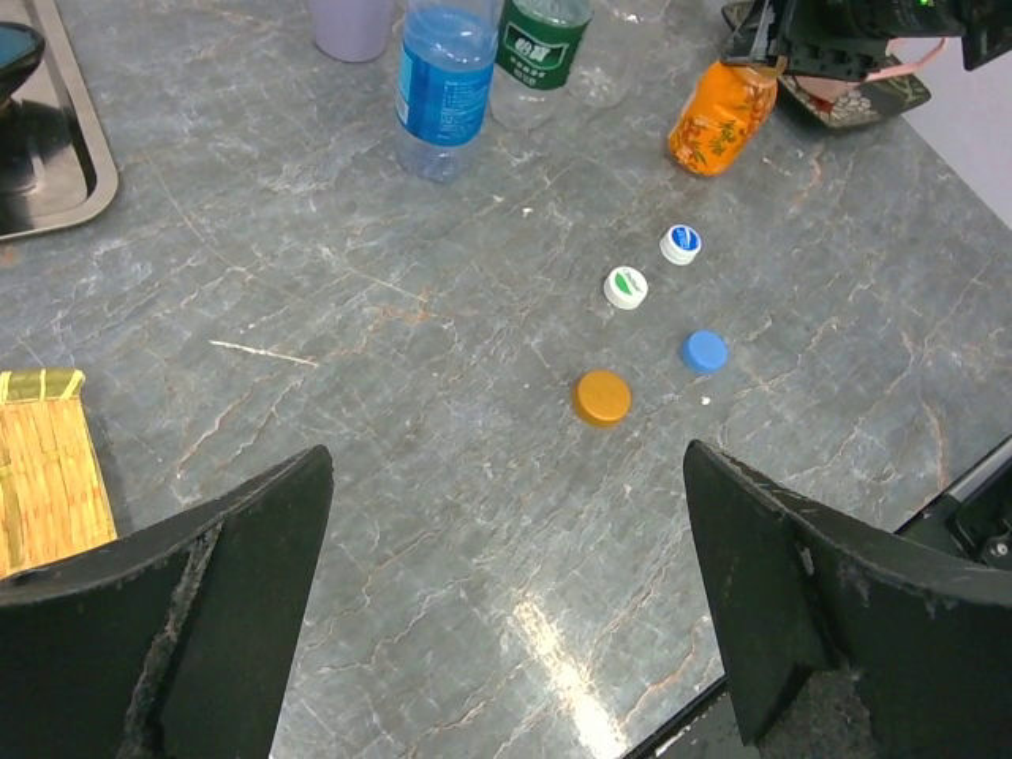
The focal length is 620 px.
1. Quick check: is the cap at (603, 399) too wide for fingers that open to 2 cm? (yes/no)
yes
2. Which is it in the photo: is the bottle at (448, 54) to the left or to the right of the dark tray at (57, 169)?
right
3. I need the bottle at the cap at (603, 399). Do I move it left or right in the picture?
right
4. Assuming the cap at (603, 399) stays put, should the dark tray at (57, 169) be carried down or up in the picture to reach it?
down
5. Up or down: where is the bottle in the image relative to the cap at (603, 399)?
up
